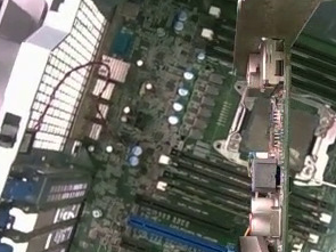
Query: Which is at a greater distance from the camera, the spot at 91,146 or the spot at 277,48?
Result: spot at 91,146
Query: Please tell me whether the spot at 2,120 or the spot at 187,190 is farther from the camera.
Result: spot at 187,190
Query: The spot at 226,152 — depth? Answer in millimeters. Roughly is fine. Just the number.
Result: 397
